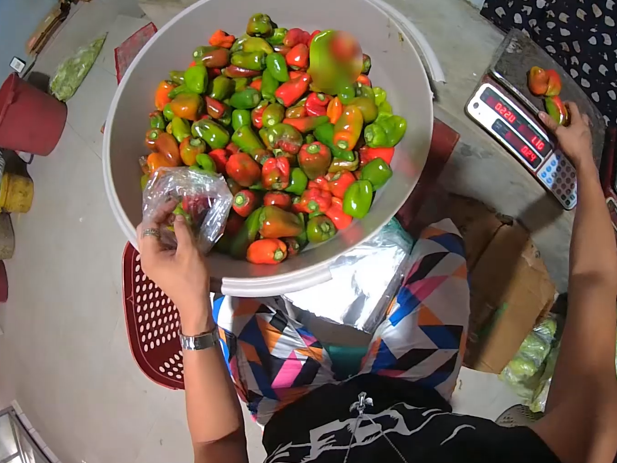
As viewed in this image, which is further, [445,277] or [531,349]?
[531,349]

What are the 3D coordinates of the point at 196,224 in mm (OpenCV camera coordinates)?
(-153, -11, 362)

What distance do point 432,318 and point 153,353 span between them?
736mm

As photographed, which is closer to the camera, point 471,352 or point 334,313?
point 334,313

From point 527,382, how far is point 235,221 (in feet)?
3.479

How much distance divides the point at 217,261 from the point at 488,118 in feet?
1.955

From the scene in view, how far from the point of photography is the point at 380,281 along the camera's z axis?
0.516 meters

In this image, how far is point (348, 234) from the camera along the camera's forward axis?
45.8cm

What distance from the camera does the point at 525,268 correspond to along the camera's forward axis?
2.233 feet

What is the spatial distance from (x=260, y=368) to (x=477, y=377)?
0.857m

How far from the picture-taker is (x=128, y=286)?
0.630 m

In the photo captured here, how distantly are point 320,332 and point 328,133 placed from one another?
1.634 feet

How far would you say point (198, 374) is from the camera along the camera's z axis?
1.019 ft

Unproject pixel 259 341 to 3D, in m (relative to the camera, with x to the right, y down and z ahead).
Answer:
(-0.090, 0.200, 0.481)

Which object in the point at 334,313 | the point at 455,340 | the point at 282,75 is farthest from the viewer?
the point at 334,313

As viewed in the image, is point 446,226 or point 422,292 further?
point 446,226

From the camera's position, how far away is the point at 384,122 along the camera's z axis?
1.463 ft

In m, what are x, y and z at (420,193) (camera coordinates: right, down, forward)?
(0.230, -0.079, 0.543)

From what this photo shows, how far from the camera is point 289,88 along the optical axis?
468 mm

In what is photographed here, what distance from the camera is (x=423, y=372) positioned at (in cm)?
41.2

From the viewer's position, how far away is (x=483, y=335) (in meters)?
0.711

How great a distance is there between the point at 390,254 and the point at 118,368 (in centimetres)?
131.9

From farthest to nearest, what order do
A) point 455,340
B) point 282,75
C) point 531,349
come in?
point 531,349
point 282,75
point 455,340
